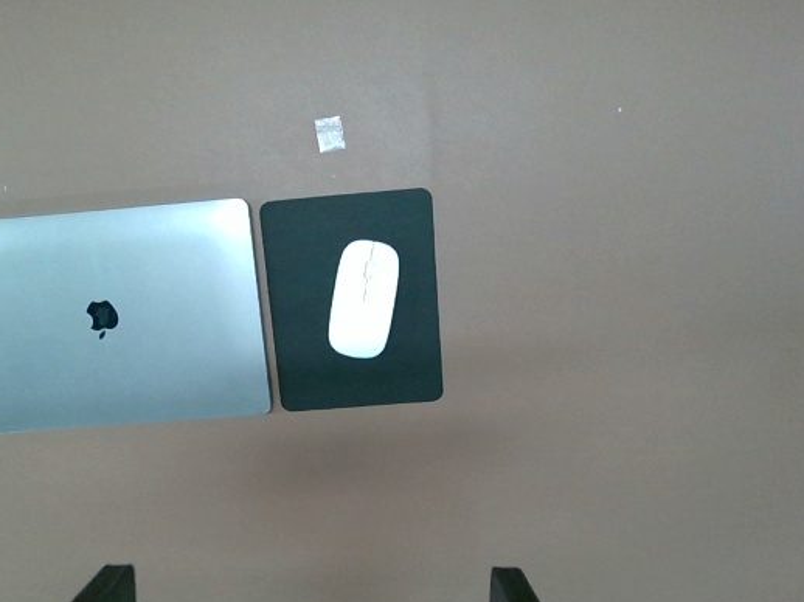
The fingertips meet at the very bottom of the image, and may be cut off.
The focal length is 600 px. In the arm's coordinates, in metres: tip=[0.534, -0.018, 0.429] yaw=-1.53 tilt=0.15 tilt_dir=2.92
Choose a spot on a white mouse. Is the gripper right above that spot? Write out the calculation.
White mouse: pixel (363, 301)
Where the gripper would land: (358, 315)
Gap right in the picture ≈ 0.006 m
Gap up in the picture ≈ 0.013 m
Picture right, in the arm's axes = (cos(yaw), sin(yaw)) = (cos(-1.53), sin(-1.53)) = (0.041, -0.999)
Picture up, in the arm's axes = (-sin(yaw), cos(yaw)) = (0.999, 0.041)
Move = gap right · picture right + gap up · picture up = 0.006 · (0.041, -0.999) + 0.013 · (0.999, 0.041) = (0.013, -0.005) m
Target = tip + move = (0.534, -0.018) + (0.013, -0.005) = (0.547, -0.023) m
Distance to move = √(0.013² + (-0.005)²) = 0.014 m
Lined up (within 0.02 m)? 0.014 < 0.02, so yes
